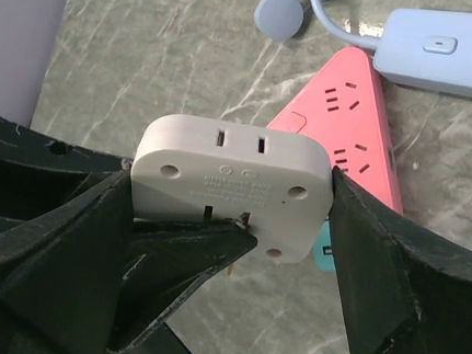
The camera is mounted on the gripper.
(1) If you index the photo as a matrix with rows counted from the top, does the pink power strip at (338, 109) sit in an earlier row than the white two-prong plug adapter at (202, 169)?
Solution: yes
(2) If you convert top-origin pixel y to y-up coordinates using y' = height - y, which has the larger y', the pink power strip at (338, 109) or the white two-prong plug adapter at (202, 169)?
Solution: the pink power strip
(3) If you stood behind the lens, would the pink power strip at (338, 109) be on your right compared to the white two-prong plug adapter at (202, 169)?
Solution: yes
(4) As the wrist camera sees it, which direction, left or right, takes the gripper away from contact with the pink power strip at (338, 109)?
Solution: left
